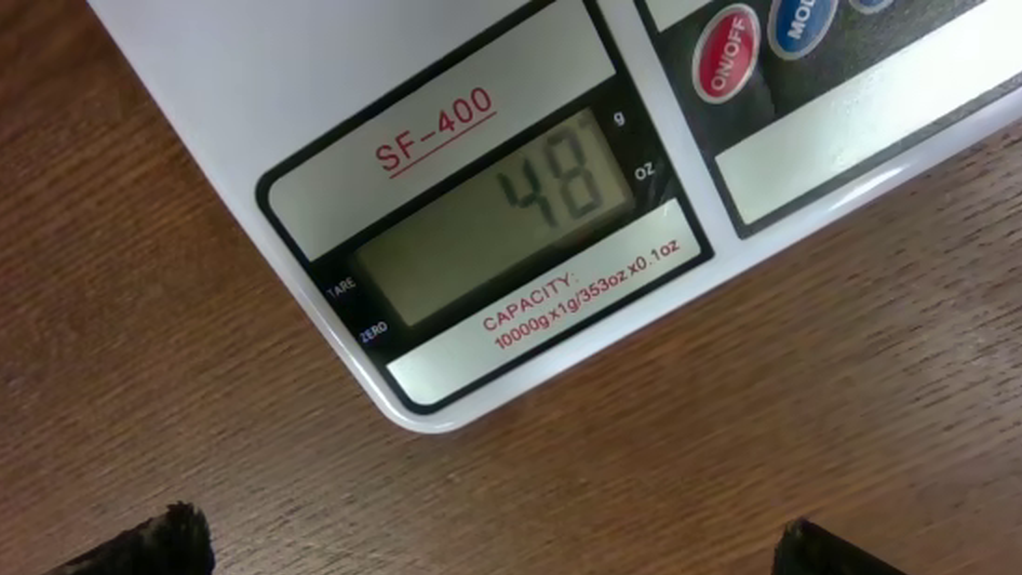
(1) Quick one: is the display near [550, 192] under 0.037 metres wide? Answer yes or no.
Solution: Yes
(2) Give me a length estimate for the display near [550, 192]. [m] Reply in plain English.
Solution: Around 0.050 metres, longest side.
